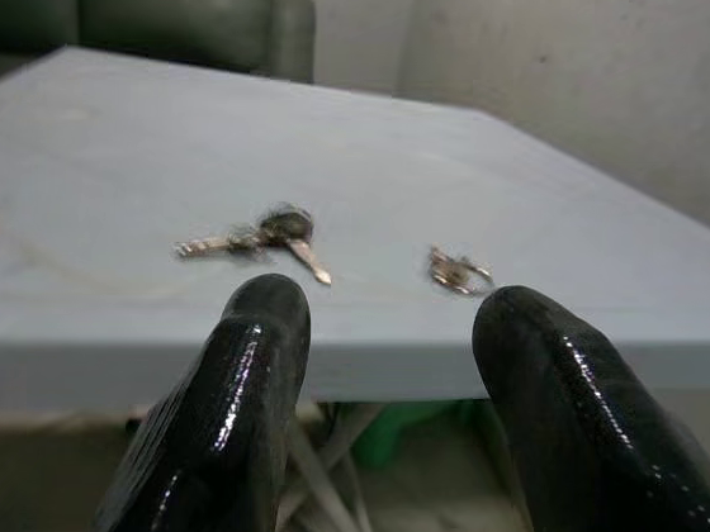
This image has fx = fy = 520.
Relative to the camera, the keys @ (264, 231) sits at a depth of 345 mm.
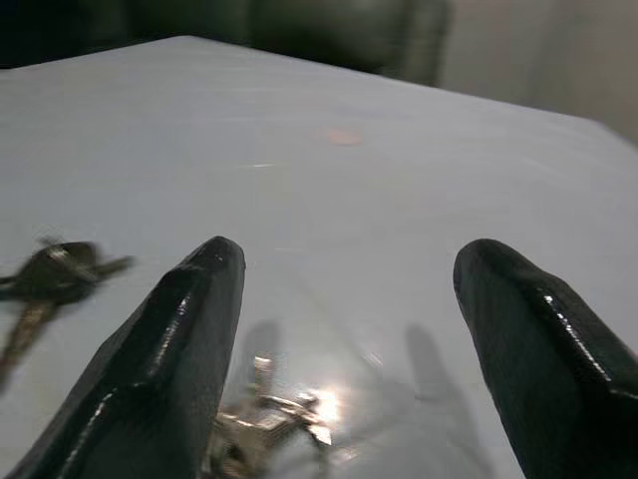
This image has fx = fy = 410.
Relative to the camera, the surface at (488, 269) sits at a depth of 86 mm.
